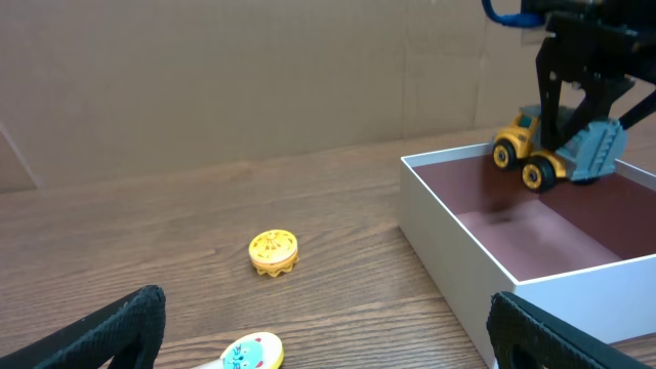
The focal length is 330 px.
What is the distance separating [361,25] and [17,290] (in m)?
0.560

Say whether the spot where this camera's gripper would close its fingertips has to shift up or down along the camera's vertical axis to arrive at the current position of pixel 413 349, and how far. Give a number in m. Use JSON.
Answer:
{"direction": "down", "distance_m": 0.095}

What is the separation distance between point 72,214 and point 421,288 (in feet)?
1.647

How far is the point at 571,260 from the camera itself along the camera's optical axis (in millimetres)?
328

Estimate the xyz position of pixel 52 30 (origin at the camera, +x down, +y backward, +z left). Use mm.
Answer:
(-217, -460, 385)

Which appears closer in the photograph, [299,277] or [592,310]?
[592,310]

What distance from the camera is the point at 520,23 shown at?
0.292m

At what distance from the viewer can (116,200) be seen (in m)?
0.514

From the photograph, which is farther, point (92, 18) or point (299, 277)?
point (92, 18)

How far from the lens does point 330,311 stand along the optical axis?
0.985ft

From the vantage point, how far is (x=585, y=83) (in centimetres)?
23.4

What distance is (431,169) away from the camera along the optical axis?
0.366 m

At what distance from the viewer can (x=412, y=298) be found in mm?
304

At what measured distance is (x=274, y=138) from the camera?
0.590 meters

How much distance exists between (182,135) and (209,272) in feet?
0.965

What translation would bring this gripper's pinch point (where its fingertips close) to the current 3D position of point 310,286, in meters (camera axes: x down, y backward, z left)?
(0.065, -0.233, 0.018)

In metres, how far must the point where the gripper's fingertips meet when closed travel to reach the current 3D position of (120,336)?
0.051

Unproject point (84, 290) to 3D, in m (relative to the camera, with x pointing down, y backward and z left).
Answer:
(0.111, -0.348, 0.258)

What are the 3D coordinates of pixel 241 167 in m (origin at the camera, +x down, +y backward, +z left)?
(-0.032, -0.580, 0.152)

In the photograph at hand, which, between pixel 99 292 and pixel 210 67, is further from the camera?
pixel 210 67

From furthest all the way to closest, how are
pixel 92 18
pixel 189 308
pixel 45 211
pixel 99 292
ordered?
pixel 45 211 → pixel 92 18 → pixel 99 292 → pixel 189 308

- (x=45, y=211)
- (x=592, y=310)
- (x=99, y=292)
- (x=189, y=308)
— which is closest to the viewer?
(x=592, y=310)

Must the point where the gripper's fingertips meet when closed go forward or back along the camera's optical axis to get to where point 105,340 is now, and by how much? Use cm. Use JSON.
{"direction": "back", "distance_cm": 2.5}

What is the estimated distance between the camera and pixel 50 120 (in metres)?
0.516

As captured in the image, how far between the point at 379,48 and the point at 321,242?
34.5 cm

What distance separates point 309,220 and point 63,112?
430 millimetres

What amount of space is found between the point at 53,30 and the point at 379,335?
1.892ft
